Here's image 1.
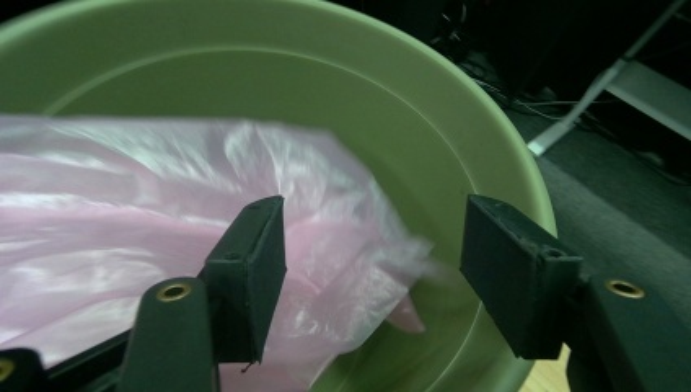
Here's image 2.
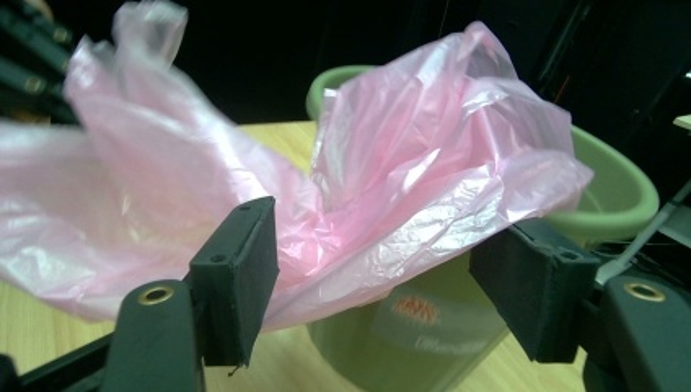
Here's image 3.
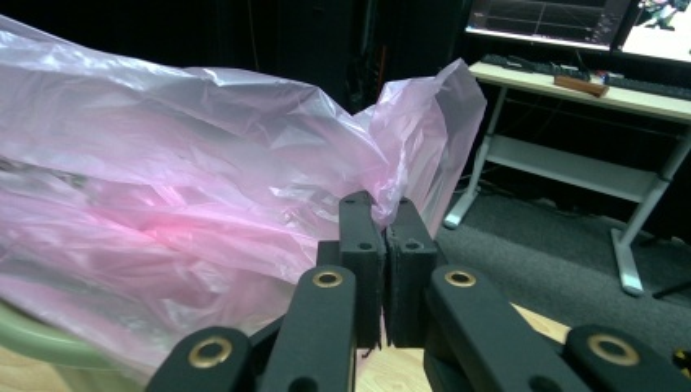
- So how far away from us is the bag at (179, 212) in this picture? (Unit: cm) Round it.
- 16 cm
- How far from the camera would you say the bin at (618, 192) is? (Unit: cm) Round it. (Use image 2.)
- 22 cm
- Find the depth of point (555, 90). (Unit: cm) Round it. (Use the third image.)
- 126 cm
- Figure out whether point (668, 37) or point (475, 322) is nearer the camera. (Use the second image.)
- Point (475, 322)
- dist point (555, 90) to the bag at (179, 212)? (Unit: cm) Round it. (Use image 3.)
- 143 cm
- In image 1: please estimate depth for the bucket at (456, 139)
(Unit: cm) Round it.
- 18 cm
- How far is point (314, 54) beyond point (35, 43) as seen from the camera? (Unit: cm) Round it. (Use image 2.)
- 127 cm
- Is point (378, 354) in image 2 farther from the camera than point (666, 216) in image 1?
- No
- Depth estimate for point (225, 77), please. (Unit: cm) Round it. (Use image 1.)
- 21 cm
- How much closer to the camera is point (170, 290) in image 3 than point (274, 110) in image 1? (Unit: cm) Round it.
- 7 cm
